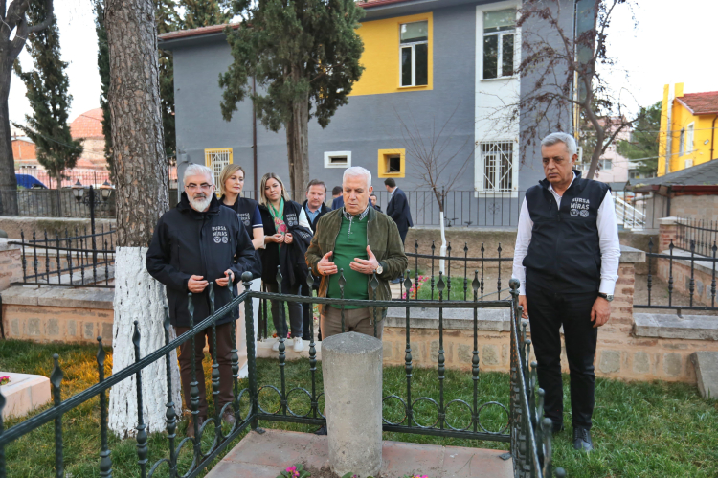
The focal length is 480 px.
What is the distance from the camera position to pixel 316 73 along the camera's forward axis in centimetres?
1166

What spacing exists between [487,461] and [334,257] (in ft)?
5.26

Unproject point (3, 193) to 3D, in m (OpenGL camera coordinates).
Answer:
(-11.65, 1.47, -15.84)

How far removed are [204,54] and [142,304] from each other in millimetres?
14647

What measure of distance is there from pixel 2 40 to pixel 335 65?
10.9 meters

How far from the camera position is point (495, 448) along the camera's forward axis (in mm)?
3229

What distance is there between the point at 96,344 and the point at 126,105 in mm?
3194

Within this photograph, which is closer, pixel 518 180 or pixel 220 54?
pixel 518 180

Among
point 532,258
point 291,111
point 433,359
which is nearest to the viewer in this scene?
point 532,258

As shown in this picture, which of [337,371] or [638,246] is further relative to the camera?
[638,246]

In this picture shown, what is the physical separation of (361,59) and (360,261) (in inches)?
493

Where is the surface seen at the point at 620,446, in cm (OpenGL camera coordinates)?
(179, -142, -330)

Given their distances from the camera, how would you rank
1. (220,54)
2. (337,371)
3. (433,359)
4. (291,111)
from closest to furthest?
(337,371)
(433,359)
(291,111)
(220,54)

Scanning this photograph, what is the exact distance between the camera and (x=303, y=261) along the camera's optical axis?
16.7 feet

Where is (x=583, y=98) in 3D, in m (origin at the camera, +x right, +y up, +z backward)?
(5.89, 3.69, -12.68)

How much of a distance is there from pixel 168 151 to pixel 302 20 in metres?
11.1

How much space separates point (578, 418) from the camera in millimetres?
3312

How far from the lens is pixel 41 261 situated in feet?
31.0

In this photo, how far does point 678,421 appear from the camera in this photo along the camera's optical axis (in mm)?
3660

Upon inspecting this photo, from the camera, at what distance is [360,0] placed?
1355 centimetres

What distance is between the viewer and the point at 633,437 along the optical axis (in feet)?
11.3

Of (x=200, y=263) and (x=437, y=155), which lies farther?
(x=437, y=155)

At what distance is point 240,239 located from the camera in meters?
3.78
